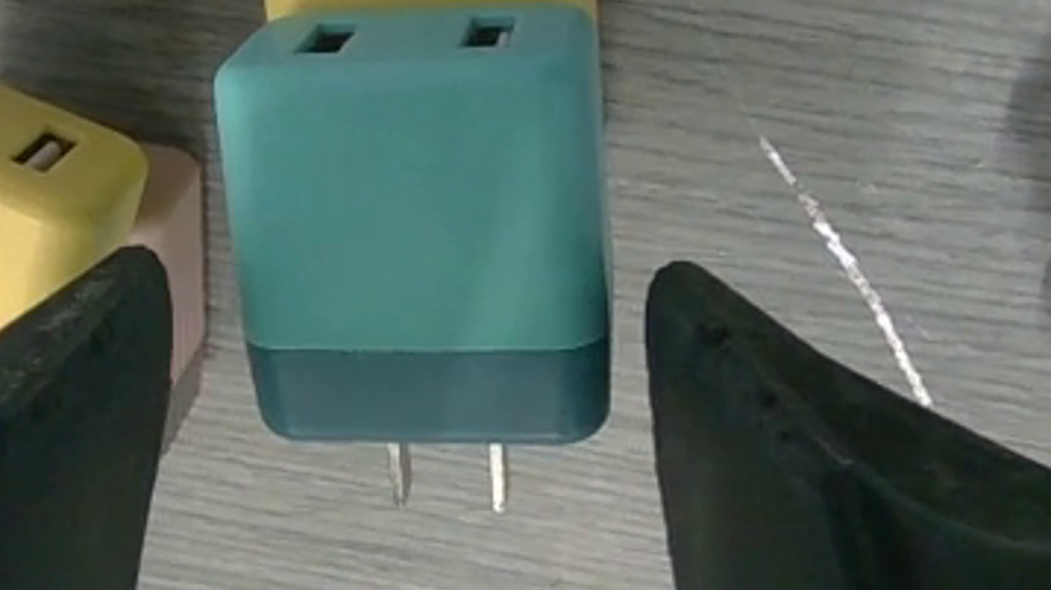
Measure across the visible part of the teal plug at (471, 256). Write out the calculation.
Actual size ≈ 4.0 cm
Edges: (240, 270), (609, 249)
Size in the image = sqrt((609 - 240)^2 + (270 - 249)^2) = 370 px
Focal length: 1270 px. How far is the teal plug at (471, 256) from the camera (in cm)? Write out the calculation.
Distance = focal length * actual size / size in the image = 1270 * 4.0 / 370 = 13.7 cm
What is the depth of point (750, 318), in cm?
11.9
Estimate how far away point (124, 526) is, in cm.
12.6
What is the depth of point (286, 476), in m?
0.222
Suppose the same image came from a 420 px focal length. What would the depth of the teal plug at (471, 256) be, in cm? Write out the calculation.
Distance = focal length * actual size / size in the image = 420 * 4.0 / 370 = 4.5 cm
